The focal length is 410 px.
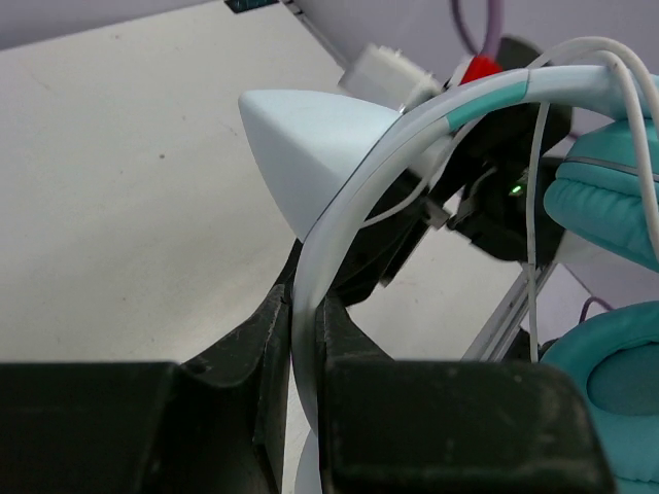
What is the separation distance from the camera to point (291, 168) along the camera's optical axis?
0.120 metres

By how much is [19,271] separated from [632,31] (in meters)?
0.779

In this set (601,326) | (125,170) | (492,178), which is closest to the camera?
(601,326)

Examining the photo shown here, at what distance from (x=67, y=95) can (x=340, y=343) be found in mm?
573

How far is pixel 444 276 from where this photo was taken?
0.637m

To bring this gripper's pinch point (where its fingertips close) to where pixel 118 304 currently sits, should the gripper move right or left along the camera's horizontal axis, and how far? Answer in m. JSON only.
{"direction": "left", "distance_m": 0.216}

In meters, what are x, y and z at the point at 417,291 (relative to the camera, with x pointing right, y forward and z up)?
(0.143, 0.604, -0.061)

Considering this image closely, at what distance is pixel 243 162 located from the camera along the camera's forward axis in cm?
57.4

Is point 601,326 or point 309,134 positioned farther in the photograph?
point 601,326

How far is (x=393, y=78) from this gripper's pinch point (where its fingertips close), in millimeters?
107

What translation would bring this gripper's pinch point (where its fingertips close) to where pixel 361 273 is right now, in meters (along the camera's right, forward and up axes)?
(0.032, 0.117, 0.002)

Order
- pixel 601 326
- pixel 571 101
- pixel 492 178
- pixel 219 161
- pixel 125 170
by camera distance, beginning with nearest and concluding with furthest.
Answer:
pixel 571 101 < pixel 601 326 < pixel 492 178 < pixel 125 170 < pixel 219 161

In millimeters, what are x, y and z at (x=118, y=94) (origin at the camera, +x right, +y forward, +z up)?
(-272, 537, 210)

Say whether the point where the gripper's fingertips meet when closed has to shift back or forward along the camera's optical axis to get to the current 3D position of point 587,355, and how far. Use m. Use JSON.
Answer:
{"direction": "forward", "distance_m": 0.020}

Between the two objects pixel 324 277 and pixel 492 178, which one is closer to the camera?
pixel 324 277

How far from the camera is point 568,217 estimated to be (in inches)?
5.19

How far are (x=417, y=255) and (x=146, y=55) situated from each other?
19.67 inches

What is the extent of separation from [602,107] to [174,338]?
436 mm

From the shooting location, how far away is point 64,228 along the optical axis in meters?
0.446

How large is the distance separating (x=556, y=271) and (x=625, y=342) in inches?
25.82

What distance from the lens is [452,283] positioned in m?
0.638

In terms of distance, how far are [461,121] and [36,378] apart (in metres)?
0.109

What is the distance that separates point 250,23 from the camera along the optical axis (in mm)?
691

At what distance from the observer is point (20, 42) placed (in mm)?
515

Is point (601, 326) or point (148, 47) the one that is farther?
point (148, 47)

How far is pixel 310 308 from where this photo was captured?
124 millimetres

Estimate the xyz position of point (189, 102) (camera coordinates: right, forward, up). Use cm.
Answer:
(-18.9, 57.7, 21.3)
